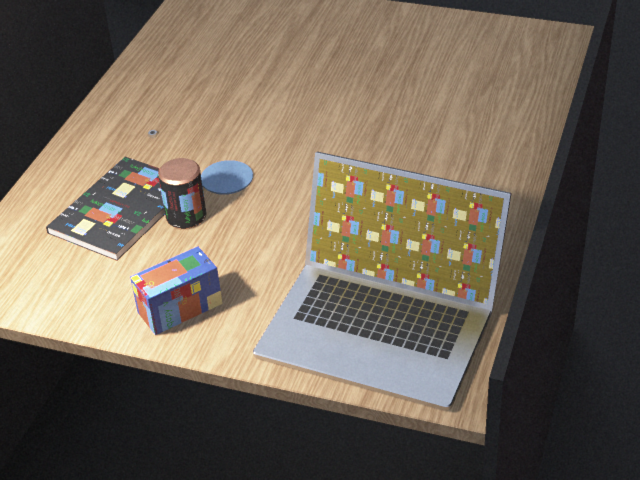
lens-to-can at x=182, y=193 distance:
210 cm
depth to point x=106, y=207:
218 cm
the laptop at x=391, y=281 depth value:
200 cm
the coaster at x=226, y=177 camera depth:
226 cm
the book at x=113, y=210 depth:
218 cm
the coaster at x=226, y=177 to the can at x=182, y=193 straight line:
18 cm
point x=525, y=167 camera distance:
224 cm
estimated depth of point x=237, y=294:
202 cm
